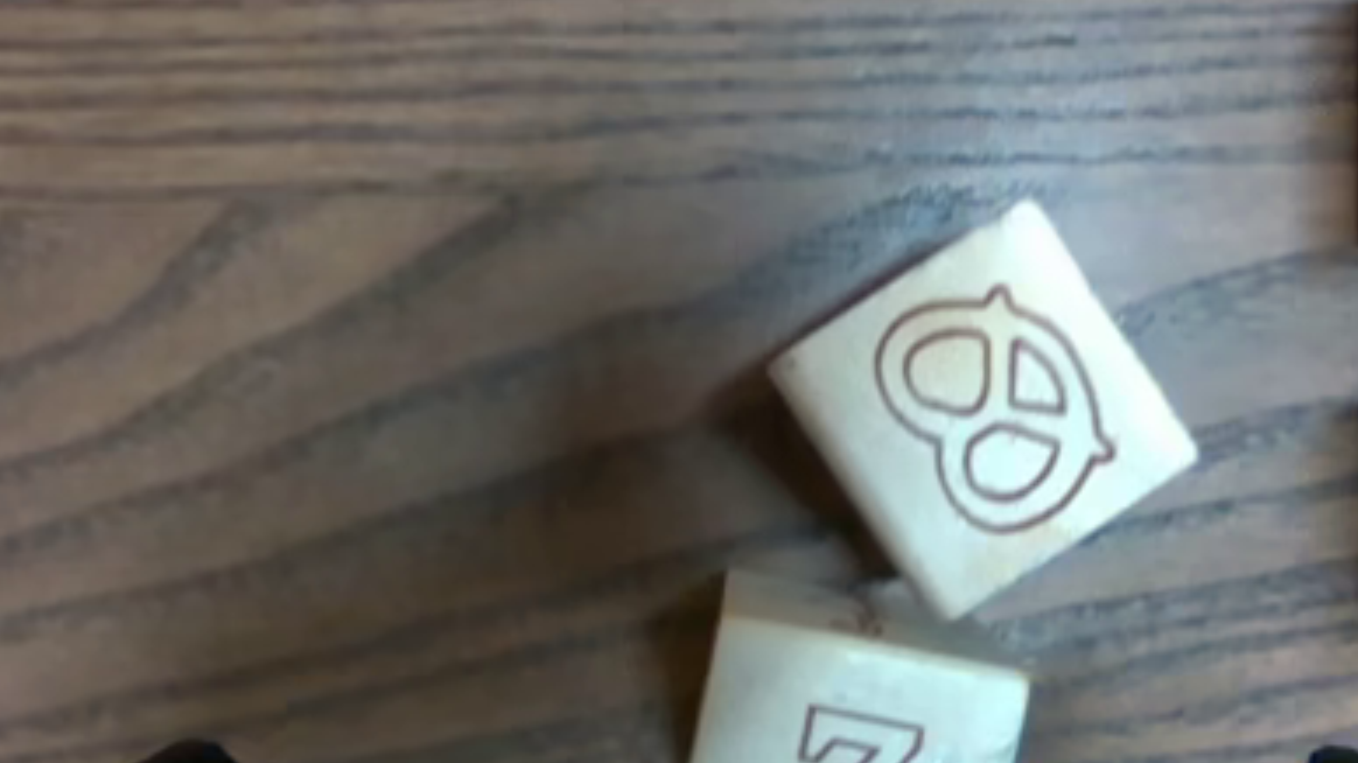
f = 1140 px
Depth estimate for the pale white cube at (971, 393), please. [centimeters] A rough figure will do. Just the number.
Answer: 11
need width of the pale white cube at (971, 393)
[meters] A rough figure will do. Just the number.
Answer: 0.03
